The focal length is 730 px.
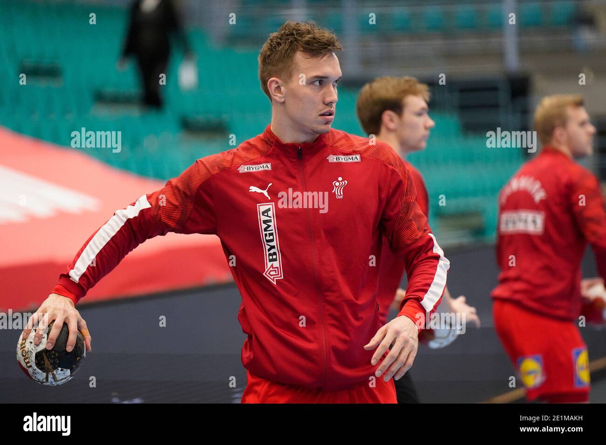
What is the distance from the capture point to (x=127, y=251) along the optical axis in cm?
259

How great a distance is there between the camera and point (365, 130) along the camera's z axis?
12.8 ft

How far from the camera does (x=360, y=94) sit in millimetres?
3875

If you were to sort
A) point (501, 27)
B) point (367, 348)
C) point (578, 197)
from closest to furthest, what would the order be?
point (367, 348) → point (578, 197) → point (501, 27)

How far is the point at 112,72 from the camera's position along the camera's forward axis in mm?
9945

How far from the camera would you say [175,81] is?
10.3 m

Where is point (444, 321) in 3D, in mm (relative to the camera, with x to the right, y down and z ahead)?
(675, 473, 3467)

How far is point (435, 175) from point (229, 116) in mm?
2918

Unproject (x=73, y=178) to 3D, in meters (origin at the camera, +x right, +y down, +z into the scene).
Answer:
(-2.26, -0.43, 7.16)

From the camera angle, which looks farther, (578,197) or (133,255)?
(133,255)

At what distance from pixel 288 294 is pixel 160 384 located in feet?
5.90

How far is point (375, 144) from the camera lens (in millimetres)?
2668

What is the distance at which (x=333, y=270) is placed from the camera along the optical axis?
249cm

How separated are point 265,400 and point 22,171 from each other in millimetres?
5326

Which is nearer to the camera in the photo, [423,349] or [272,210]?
[272,210]

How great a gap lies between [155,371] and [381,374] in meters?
2.16

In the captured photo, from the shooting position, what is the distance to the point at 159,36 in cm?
912

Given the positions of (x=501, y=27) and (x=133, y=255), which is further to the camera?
(x=501, y=27)

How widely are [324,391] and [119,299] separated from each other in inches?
77.2

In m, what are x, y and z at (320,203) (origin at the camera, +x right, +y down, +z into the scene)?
(0.06, -0.07, 2.52)

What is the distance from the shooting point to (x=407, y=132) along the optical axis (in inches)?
147

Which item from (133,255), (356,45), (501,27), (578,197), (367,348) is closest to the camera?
(367,348)

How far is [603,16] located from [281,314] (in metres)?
14.2
